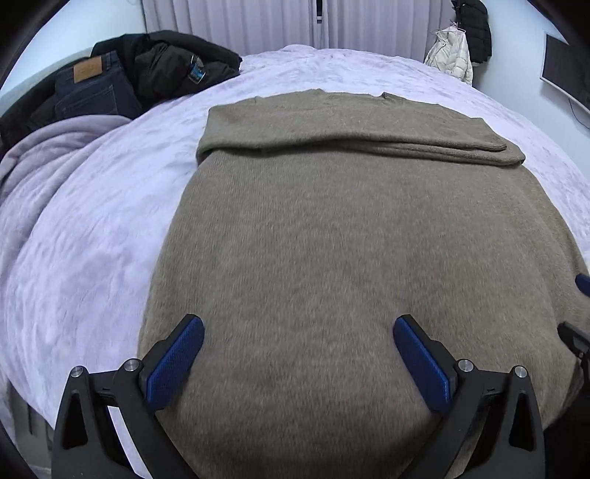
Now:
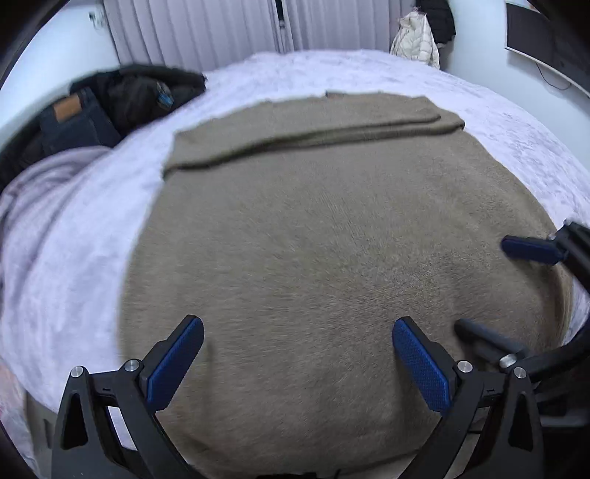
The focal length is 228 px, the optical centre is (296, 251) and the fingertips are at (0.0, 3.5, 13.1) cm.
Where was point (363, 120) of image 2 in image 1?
[437, 135]
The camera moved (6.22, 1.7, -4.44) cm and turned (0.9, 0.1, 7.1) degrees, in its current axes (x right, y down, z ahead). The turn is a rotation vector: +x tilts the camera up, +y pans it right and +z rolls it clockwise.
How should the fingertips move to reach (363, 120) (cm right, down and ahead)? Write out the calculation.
In image 1: (437, 135)
Lens distortion: too large to triangulate
Depth by eye ≈ 24.7 cm
Right of the camera ≈ 8.5 cm
Down from the camera ≈ -16.7 cm
Offset = (right, down, depth) - fingertips = (8.5, -16.7, 24.7) - (0.0, 3.5, 13.1) = (8.5, -20.2, 11.6) cm
Is that point where the fingertips would close? no
